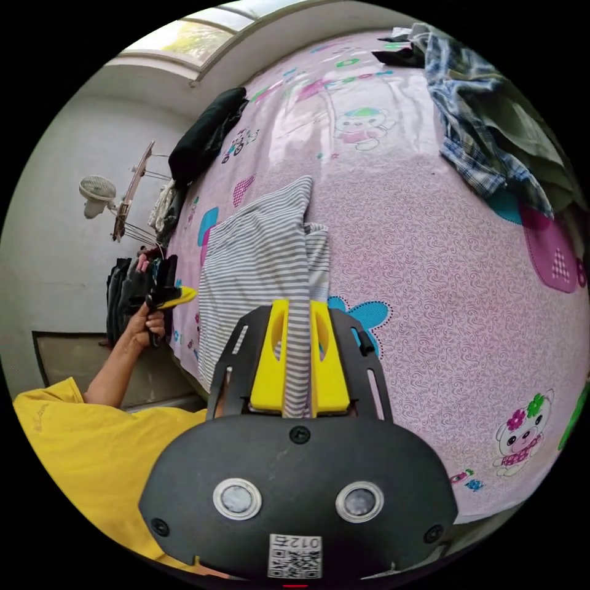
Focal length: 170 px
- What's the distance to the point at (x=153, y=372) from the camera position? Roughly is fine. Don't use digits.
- one hundred sixty-two centimetres
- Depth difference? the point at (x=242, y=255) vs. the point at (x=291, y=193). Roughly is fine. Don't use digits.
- six centimetres
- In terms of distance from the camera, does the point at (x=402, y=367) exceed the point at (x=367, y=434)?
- yes
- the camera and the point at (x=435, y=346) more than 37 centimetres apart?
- no
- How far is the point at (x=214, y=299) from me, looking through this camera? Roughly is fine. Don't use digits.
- thirty-eight centimetres
